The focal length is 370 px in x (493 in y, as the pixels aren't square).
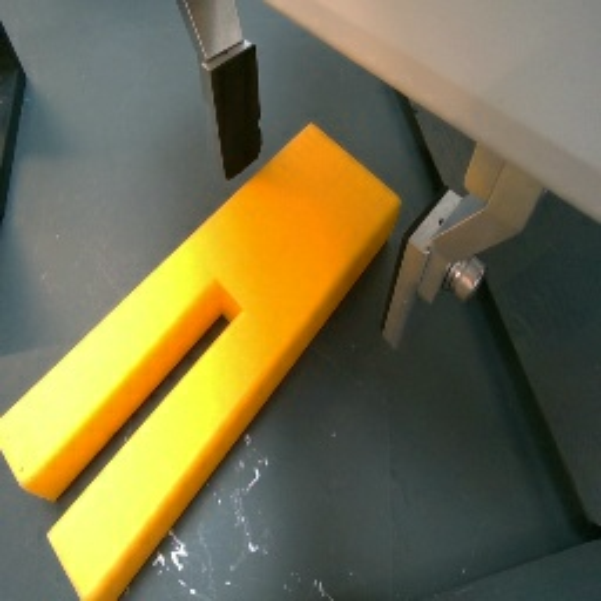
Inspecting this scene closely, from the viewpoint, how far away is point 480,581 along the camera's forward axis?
110mm

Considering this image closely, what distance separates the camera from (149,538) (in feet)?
0.35

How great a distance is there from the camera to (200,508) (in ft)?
0.40

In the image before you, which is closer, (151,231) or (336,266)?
(336,266)

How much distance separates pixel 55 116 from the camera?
0.19 metres

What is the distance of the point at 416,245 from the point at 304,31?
0.17m

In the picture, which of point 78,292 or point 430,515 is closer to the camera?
point 430,515

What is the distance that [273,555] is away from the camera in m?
0.12

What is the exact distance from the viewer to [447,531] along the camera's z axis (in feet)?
0.41

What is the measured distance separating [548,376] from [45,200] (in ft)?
0.72

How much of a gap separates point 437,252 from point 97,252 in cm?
14.0

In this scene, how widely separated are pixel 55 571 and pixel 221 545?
0.05 meters

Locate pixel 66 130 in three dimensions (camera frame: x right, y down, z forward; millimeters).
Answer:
(-118, -66, 189)

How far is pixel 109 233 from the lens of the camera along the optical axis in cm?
16.5

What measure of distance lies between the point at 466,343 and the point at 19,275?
0.623 feet

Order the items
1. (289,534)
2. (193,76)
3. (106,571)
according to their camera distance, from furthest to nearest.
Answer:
(193,76), (289,534), (106,571)

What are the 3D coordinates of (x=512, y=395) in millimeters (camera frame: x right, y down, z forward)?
(88, 29, 146)

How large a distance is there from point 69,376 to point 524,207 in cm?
13.7

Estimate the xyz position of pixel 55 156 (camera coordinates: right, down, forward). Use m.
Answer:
(-0.119, -0.054, 0.181)

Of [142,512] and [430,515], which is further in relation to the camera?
[430,515]

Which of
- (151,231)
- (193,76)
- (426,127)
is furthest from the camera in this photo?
(193,76)

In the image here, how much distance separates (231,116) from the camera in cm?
15.1

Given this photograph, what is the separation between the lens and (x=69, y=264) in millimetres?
157
